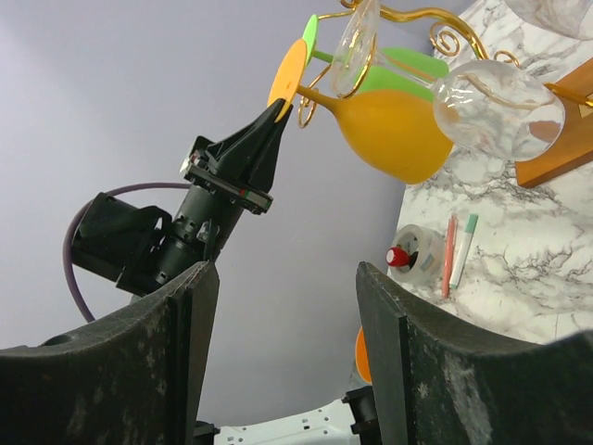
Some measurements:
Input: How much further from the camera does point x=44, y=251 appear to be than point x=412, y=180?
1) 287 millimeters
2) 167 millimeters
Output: 1
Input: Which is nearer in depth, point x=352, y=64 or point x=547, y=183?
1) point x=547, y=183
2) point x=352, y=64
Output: 2
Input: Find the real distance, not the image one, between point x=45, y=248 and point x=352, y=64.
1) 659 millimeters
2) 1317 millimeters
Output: 1
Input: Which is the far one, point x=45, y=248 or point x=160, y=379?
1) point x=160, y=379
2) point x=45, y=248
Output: 2
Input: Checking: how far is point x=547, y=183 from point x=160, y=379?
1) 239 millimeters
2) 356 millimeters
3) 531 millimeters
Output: 3
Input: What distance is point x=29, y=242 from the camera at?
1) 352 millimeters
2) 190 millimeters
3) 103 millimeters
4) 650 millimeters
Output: 4
